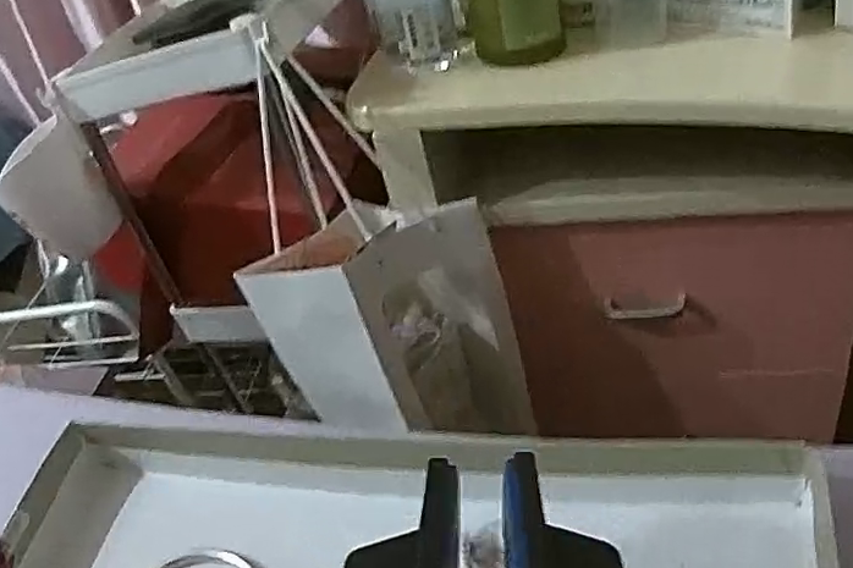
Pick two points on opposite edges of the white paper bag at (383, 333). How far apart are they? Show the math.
Physical size ~ 19.1 cm
Opposite edges: (278, 359), (506, 305)
Size in the image = sqrt((506 - 278)**2 + (359 - 305)**2) = 234 px
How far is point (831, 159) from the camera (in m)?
0.54
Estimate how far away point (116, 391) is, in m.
0.77
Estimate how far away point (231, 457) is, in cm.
27.9
